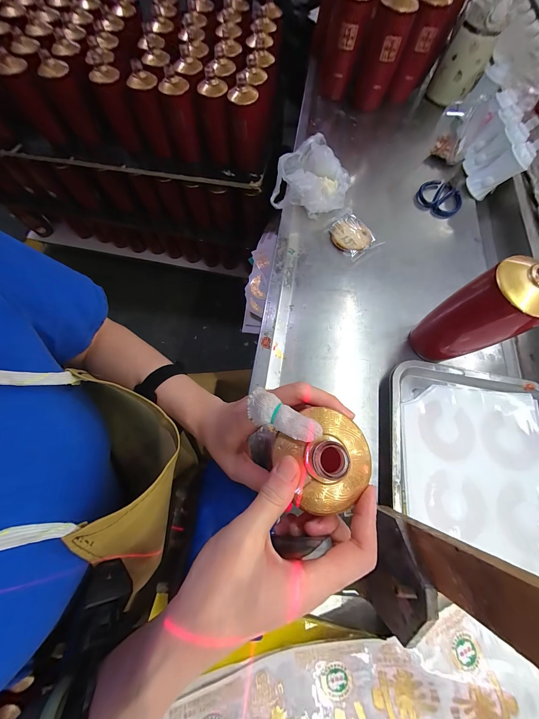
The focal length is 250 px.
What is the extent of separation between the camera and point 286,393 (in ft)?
0.773

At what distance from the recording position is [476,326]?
0.328 m

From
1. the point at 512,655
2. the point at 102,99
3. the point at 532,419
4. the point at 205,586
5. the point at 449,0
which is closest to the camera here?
the point at 205,586

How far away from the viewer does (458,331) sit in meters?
0.354

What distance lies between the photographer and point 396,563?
258mm

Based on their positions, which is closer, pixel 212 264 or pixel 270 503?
pixel 270 503

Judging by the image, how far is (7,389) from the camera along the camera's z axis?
169 mm

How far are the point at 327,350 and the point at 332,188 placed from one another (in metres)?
0.349

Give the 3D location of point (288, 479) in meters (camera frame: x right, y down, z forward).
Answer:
(0.014, 0.085, 0.187)

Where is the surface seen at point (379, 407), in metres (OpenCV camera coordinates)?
(0.168, 0.071, 0.392)

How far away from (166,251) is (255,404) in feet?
3.874

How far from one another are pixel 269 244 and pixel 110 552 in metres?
0.798

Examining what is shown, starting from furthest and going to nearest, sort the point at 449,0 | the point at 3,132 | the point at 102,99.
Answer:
the point at 3,132 > the point at 102,99 > the point at 449,0

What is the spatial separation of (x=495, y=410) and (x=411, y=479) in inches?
7.05

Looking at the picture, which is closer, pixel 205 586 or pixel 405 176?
pixel 205 586

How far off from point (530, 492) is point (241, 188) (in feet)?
3.065

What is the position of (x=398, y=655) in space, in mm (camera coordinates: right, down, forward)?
(135, 306, 279)

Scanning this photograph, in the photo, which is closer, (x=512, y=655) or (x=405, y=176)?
(x=512, y=655)

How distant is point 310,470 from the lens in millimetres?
191

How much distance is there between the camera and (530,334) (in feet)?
1.430

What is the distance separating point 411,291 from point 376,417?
0.257 metres

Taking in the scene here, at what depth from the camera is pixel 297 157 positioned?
495 mm

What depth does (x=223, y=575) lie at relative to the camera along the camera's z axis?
0.513 feet
